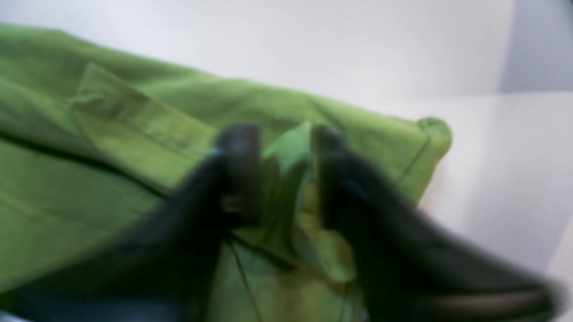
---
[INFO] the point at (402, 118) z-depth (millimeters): 164
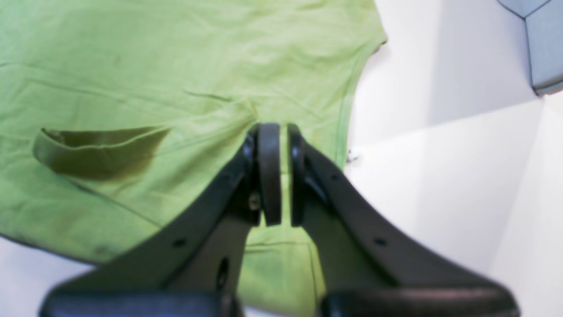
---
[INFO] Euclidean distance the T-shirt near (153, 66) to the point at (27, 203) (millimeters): 125
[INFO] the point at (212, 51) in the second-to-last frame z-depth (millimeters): 148
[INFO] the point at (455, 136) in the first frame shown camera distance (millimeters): 170
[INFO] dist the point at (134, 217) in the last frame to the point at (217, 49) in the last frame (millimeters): 144
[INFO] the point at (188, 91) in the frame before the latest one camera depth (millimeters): 130
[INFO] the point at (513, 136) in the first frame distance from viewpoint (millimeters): 179
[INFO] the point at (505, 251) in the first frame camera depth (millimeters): 166
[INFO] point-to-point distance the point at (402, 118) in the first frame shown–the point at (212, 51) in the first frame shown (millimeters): 129
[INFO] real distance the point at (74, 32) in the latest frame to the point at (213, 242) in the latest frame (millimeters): 217
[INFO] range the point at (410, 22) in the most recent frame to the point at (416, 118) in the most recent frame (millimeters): 107
